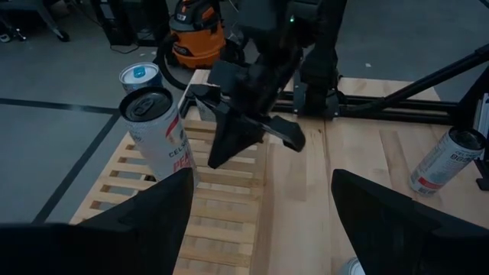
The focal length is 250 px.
Q: Report the distance the blue-topped can at pixel [140, 75] lies ahead of the fingertips along the gripper's heading. Use millimeters.
A: Approx. 236 mm.
Q: Which way and how far, horizontally and vertically, to line the fingers up with the blue-topped can at pixel [140, 75], in millimeters?
A: Adjust 150 mm to the left and 25 mm up.
